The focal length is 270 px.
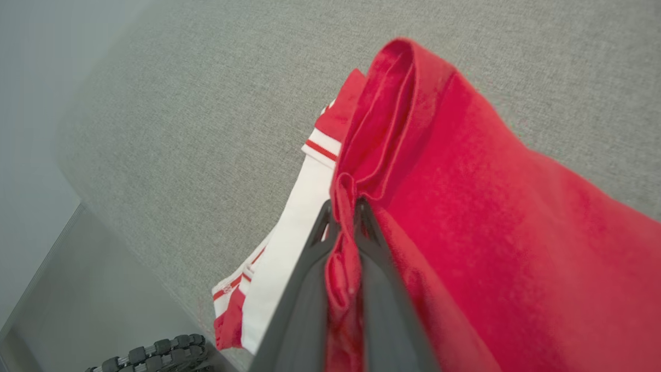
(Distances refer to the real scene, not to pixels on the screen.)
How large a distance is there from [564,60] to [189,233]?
0.944 feet

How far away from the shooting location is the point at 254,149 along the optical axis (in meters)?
0.210

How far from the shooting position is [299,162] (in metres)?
0.193

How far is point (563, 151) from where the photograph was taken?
0.145 m

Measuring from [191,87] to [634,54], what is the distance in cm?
33.4

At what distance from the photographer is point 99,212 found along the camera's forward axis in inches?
10.55

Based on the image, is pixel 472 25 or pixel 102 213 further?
pixel 102 213

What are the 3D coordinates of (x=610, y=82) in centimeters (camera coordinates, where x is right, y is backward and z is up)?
(16.5, -14.9, 6.1)

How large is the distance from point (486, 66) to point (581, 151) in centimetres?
7.6

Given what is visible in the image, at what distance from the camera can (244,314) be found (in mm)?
161

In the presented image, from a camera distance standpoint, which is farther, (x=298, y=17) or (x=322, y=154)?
(x=298, y=17)

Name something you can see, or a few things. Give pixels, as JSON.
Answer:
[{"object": "red garment", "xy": [477, 217]}]

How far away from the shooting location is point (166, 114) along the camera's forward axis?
0.842 ft

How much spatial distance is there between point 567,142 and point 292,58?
7.92 inches

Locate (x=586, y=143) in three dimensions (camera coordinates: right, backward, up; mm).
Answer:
(141, -143, 24)

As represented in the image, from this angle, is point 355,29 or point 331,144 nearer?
point 331,144

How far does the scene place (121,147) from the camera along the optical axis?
0.269 metres

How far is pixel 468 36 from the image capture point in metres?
0.186
